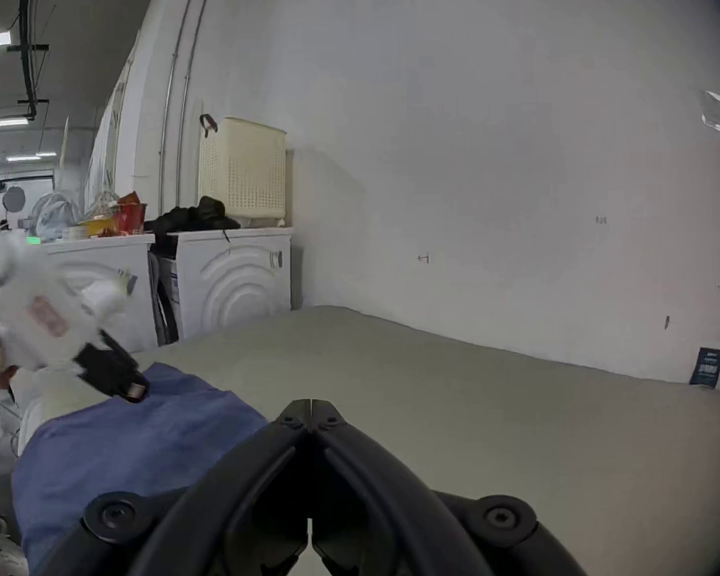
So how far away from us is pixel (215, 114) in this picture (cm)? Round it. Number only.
151
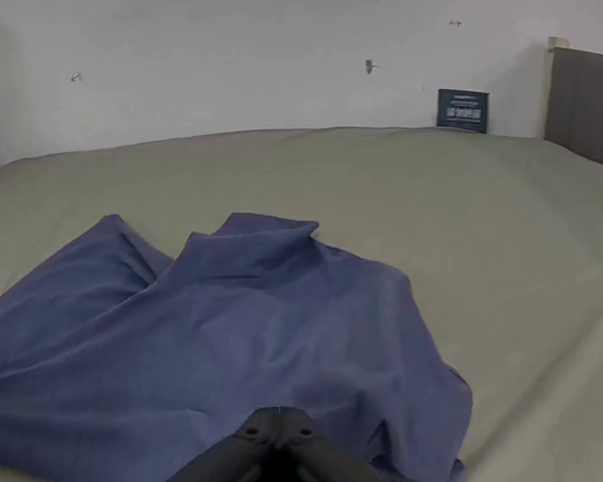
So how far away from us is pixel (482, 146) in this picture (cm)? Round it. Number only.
79
